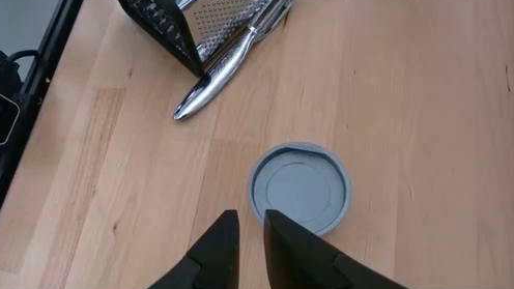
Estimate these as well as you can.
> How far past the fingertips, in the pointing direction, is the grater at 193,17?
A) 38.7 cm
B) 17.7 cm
B)
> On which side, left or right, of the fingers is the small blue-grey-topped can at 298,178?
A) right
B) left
A)
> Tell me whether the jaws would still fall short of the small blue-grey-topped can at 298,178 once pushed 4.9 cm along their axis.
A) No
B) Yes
B)
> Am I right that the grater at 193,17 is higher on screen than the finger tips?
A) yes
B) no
A)
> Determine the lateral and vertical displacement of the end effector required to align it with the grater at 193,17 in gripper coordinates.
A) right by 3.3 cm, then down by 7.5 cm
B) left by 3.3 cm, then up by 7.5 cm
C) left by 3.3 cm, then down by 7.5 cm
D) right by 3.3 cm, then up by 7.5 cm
B)
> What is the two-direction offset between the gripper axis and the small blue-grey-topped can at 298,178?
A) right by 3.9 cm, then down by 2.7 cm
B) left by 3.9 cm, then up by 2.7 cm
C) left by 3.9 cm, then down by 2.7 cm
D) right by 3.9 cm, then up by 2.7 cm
A)
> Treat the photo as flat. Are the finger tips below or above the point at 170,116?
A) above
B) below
B)
